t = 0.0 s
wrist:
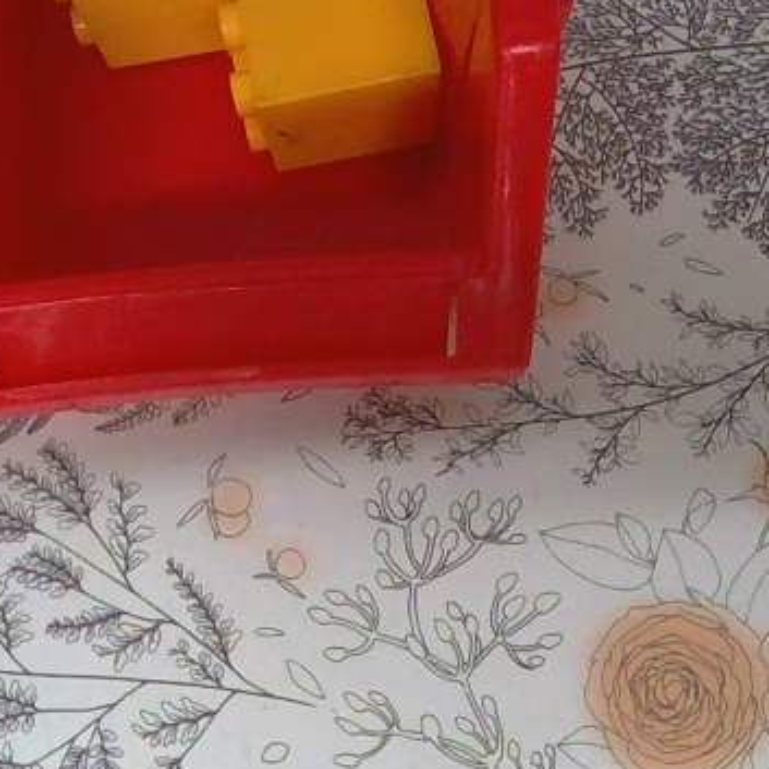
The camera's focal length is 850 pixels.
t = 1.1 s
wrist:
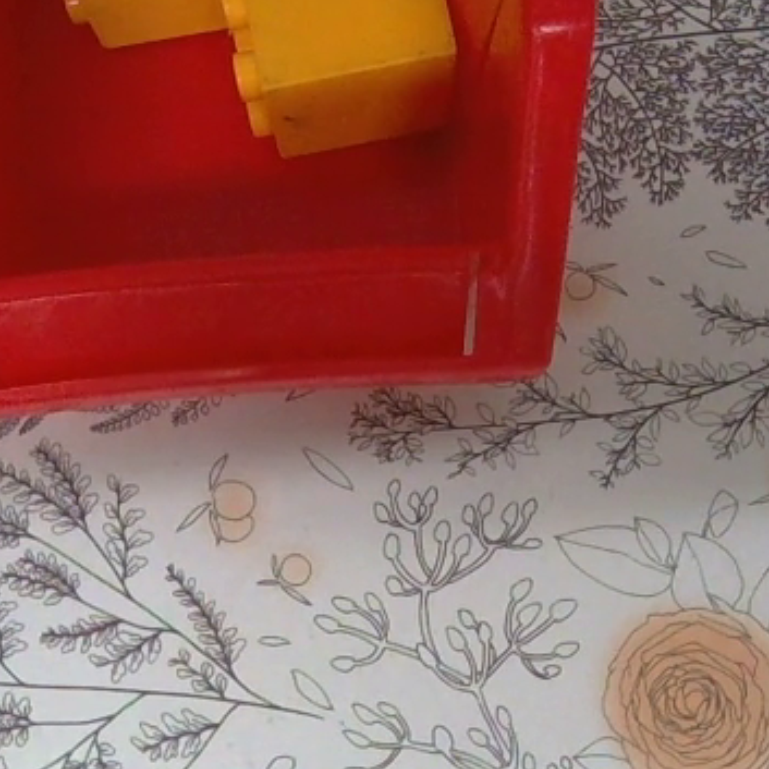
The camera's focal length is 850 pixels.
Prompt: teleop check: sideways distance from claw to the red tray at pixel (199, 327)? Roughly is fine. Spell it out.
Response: Left by twenty-nine millimetres.

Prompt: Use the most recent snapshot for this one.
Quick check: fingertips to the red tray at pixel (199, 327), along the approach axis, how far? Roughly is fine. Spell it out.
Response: Seventy-six millimetres.

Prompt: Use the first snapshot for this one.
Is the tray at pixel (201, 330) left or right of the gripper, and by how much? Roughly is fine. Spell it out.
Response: Left by thirty millimetres.

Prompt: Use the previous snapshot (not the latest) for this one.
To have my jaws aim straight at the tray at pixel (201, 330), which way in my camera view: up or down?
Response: Up.

